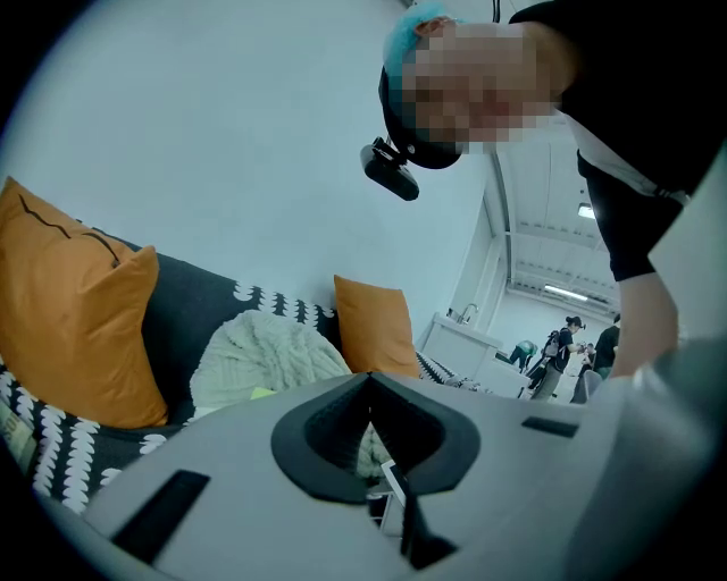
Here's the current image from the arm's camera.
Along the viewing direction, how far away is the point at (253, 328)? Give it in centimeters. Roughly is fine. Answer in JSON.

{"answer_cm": 31}

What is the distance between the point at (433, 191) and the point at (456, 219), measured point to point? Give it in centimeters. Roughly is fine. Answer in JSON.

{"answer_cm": 37}

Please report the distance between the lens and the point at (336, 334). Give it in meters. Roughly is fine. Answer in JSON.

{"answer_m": 0.54}

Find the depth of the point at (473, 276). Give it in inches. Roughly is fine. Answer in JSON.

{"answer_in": 89}

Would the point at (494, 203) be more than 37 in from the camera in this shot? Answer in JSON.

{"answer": true}

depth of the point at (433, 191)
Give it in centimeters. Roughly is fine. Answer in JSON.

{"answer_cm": 85}

